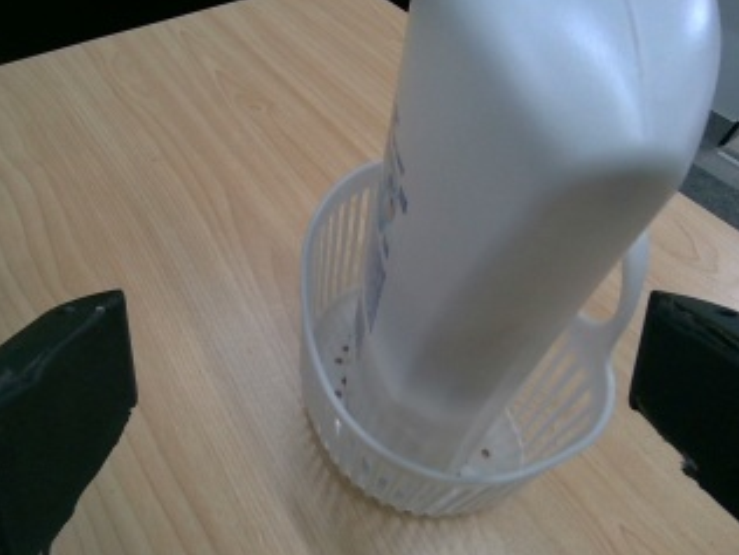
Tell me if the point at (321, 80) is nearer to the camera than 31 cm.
Nope.
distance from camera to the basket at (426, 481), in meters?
Estimated at 0.171 m.
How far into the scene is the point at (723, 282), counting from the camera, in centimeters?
I'd estimate 32.2 cm.
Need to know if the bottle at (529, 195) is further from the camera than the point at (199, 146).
Nope.
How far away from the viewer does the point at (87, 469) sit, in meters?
It's 0.071 m away.
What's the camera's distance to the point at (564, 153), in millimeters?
Close to 81 mm.
